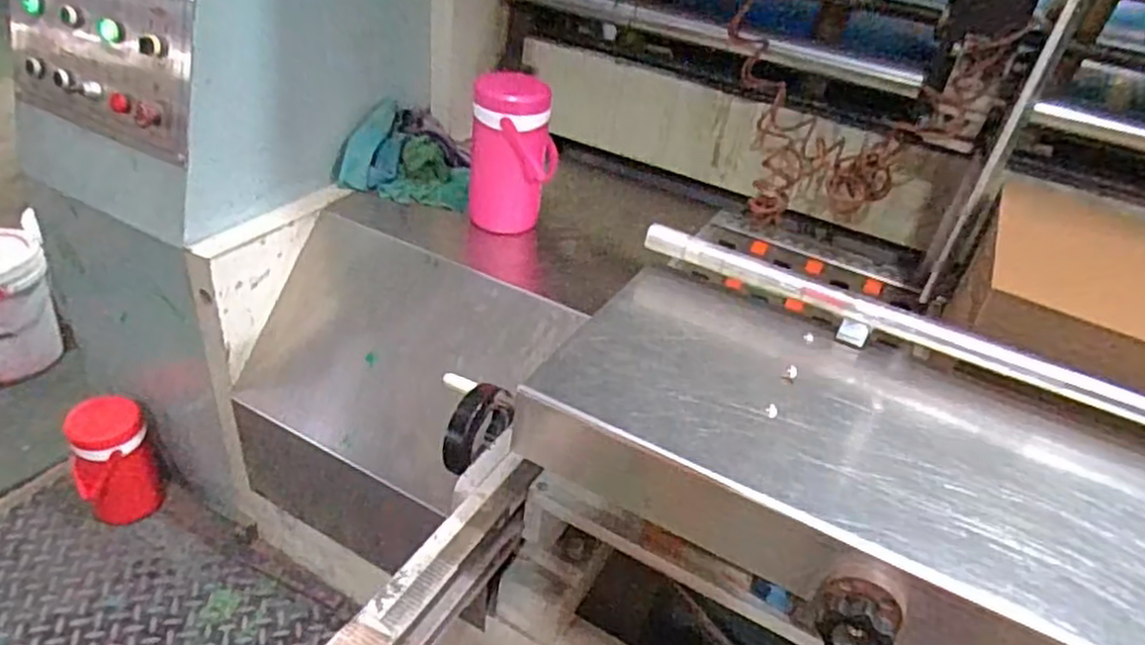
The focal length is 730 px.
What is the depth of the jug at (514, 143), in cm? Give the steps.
Edge pixels: (518, 71), (511, 234)
Real span ≈ 26.1 cm
Span in the image = √((518 − 511)² + (234 − 71)²) = 163 px
Distance = focal length × real span ÷ span in the image = 730 × 26.1 ÷ 163 = 116.9 cm
